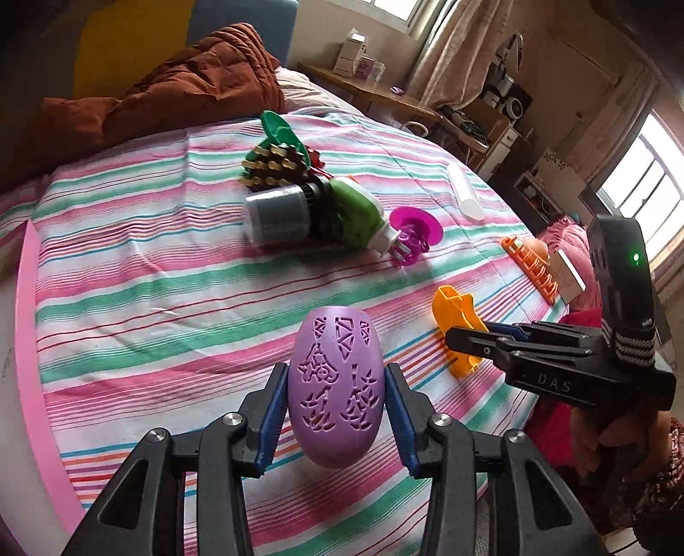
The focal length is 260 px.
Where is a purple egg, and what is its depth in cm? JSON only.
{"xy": [336, 379], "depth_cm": 10.0}
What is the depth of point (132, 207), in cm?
17.5
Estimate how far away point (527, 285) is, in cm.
32.8
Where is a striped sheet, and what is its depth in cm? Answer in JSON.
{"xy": [162, 317], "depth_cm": 13.9}
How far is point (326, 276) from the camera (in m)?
0.204
